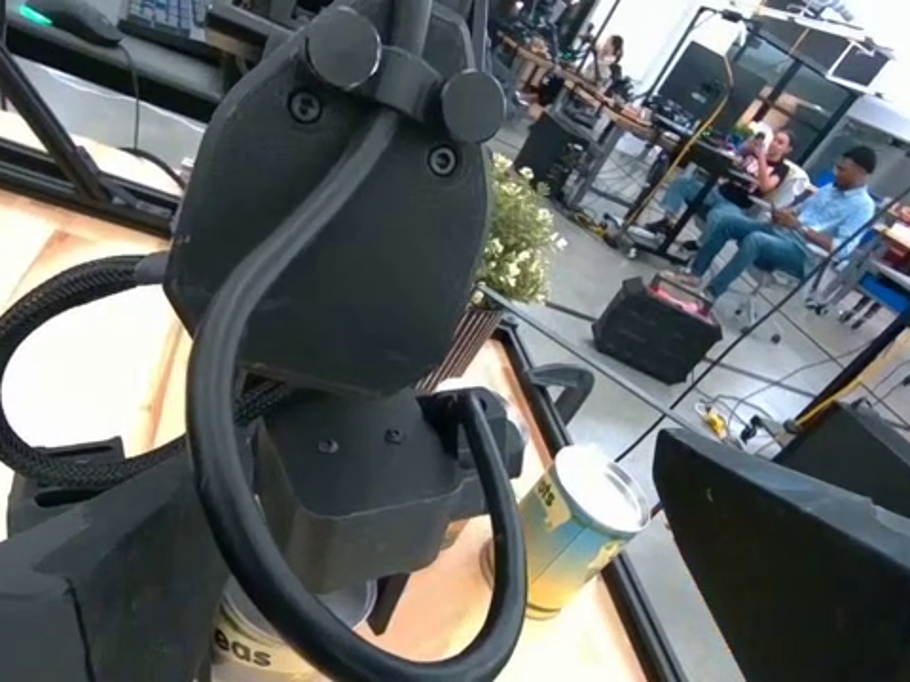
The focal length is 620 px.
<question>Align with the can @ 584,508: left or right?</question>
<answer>Right.</answer>
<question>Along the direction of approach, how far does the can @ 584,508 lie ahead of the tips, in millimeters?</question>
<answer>208 mm.</answer>
